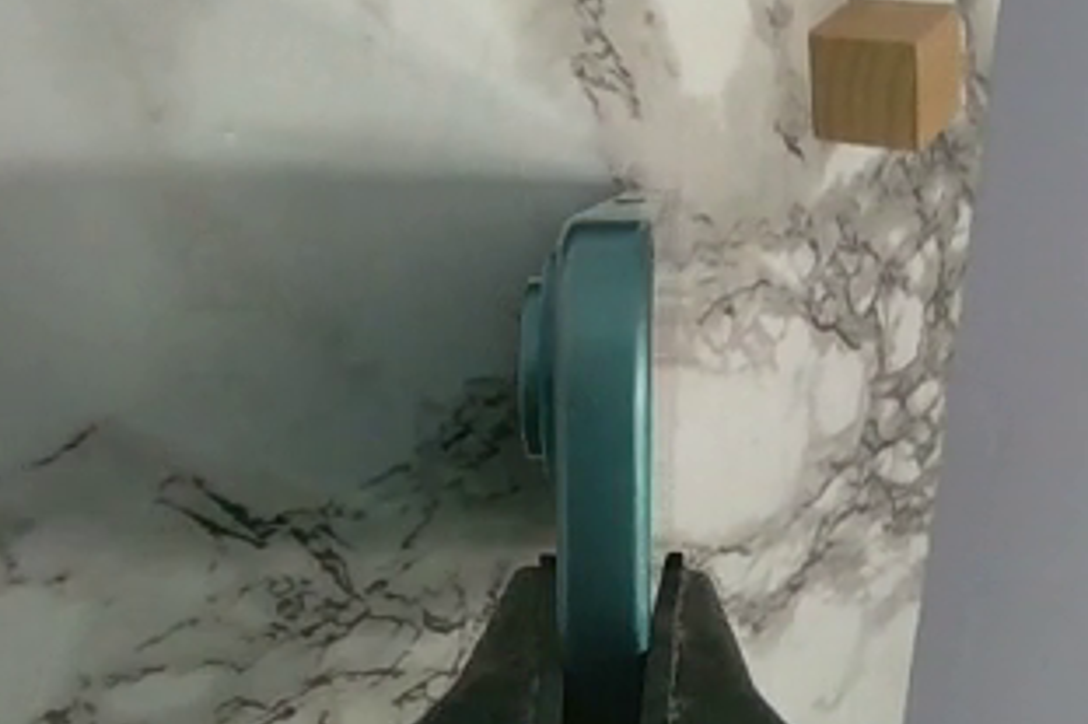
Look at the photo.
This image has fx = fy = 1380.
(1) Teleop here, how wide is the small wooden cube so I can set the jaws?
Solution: about 3.4 centimetres
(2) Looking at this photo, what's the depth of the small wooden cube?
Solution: about 28.8 centimetres
